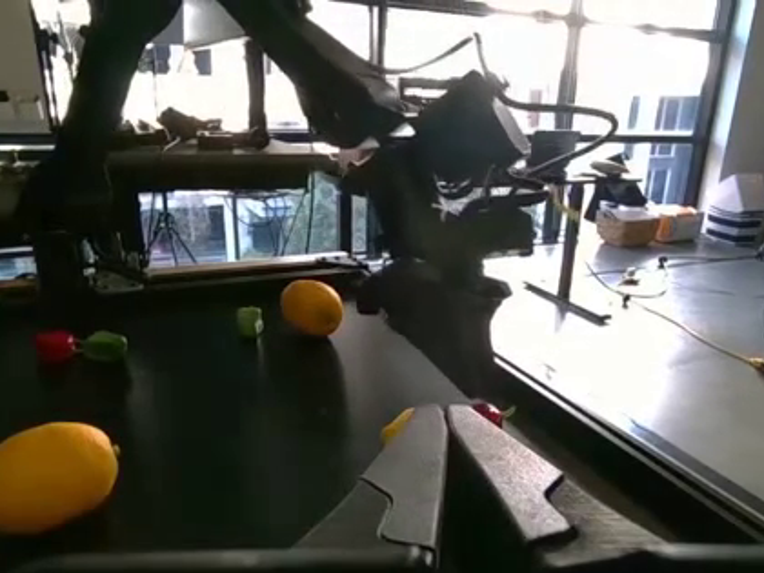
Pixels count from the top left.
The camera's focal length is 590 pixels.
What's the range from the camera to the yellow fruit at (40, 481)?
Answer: 31.4 cm
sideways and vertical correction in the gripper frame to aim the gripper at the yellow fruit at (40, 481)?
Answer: 20.2 cm to the left, 13.1 cm down
